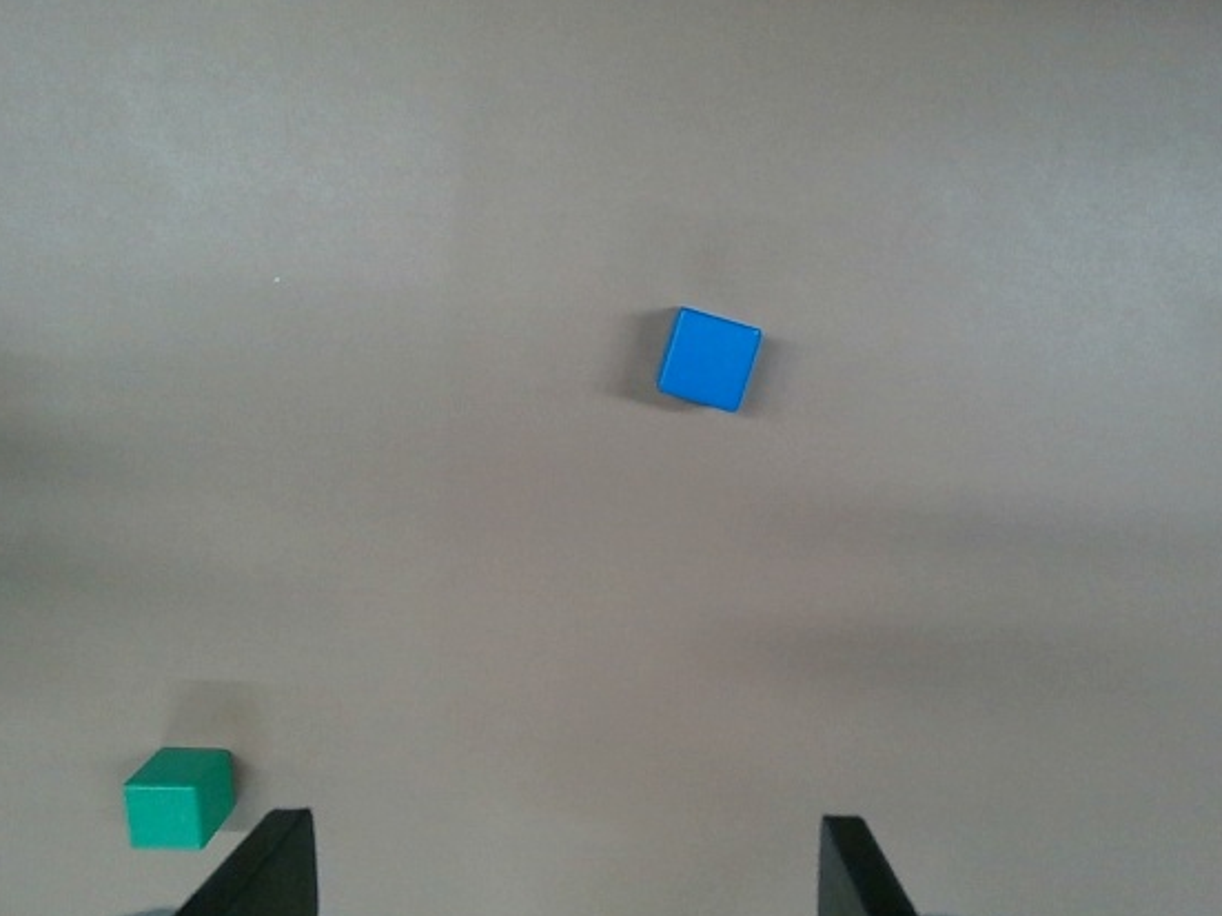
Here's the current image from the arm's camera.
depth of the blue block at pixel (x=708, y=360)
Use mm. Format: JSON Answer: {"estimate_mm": 495}
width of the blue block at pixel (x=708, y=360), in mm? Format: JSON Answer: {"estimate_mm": 51}
